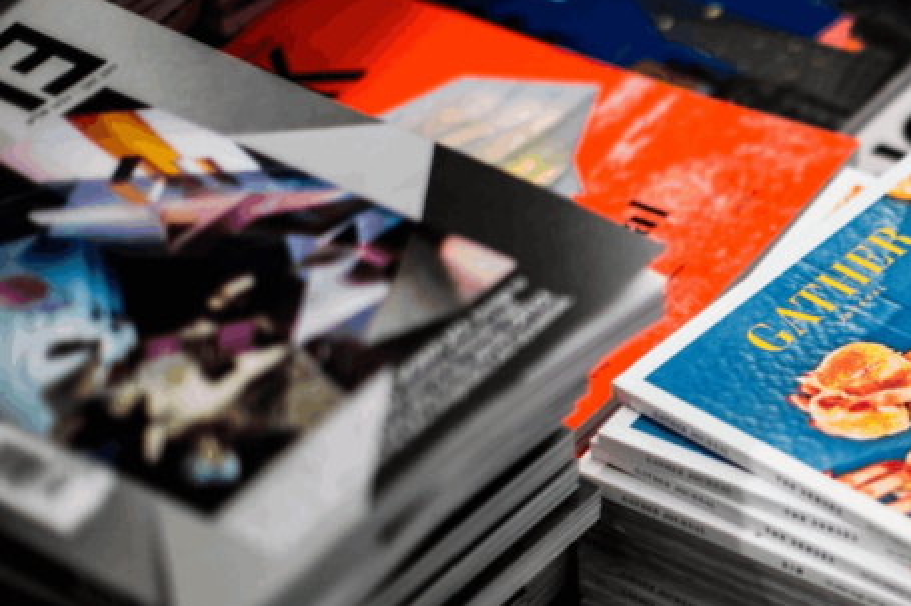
[request] Could you work out the distance between the red orange magazine at (559, 131) and point (233, 349) in millimetres?
[reply] The actual distance between the red orange magazine at (559, 131) and point (233, 349) is close to 317 mm.
[request] Camera distance of the red orange magazine at (559, 131) in millimetres?
[reply] The red orange magazine at (559, 131) lies at roughly 933 mm from the camera.
[request] camera to point (329, 35) distance pls
Measure in millimetres.
[reply] The image puts point (329, 35) at a depth of 987 mm.
[request] Estimate how far from the lens point (233, 349) is. Measure in millimetres.
[reply] Seen from the camera, point (233, 349) lies at a depth of 647 mm.
[request] Distance of point (329, 35) relative to point (643, 595) in millimetres?
[reply] distance from point (643, 595) to point (329, 35) is roughly 352 mm
[request] camera to point (643, 595) distance pls
Measure in millimetres.
[reply] Point (643, 595) appears at a camera distance of 807 mm.
